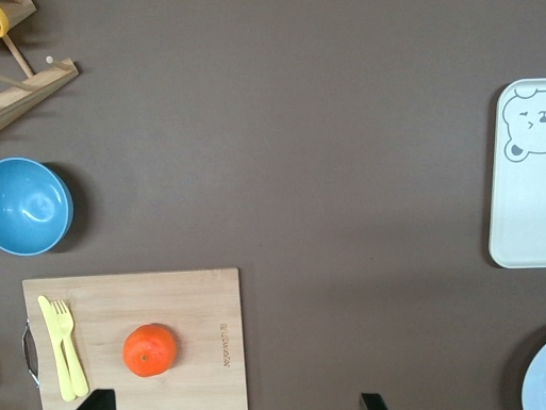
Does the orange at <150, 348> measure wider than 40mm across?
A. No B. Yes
B.
